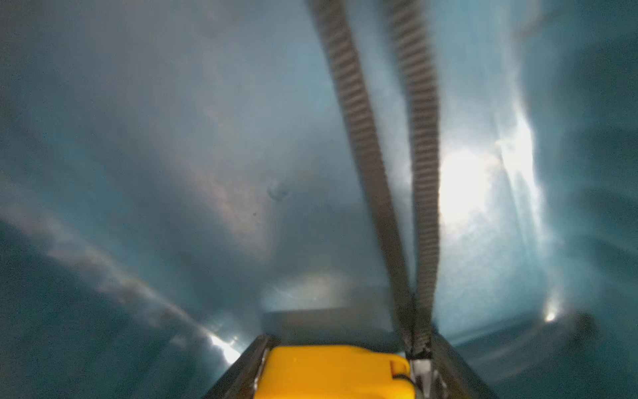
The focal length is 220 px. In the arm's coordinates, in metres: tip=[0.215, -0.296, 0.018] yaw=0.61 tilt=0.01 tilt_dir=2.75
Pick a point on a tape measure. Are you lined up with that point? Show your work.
Tape measure: at (334, 373)
Spot straight below the gripper: (333, 336)
Offset right in the image ≈ 0.000 m
Offset up in the image ≈ 0.006 m (measured in the arm's xy plane; from this camera angle, the point appears below the landing spot)
Image right, in the arm's axes = (cos(yaw), sin(yaw)) = (cos(0.61), sin(0.61)) = (0.820, 0.573)
Image up, in the arm's axes = (-sin(yaw), cos(yaw)) = (-0.573, 0.820)
Move = offset right × image right + offset up × image up = 0.000 × (0.820, 0.573) + 0.006 × (-0.573, 0.820) = (-0.003, 0.005) m
Target = tip + move = (0.215, -0.296) + (-0.003, 0.005) = (0.212, -0.291) m
Distance to move = √((-0.003)² + 0.005²) = 0.006 m
Lined up (within 0.02 m)? 0.006 < 0.02, so yes
